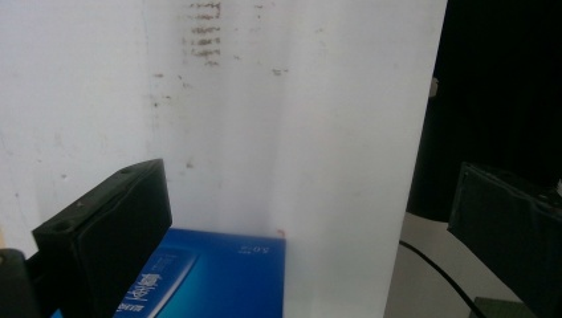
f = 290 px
1. Which lies at the greater depth: the surface at (220, 190) or the blue box at (219, 278)?
the surface at (220, 190)
2. Camera-wise, the surface at (398, 304) or the surface at (210, 253), which is closer?
the surface at (210, 253)
3. depth of the surface at (393, 151)
In centimeters, please.
about 32.3 cm
4. Depth of the surface at (414, 90) from the viewer (centimeters)?
about 30.4 cm
5. I'd like the distance from the camera to the surface at (243, 105). In centimeters, please.
about 31.2 cm
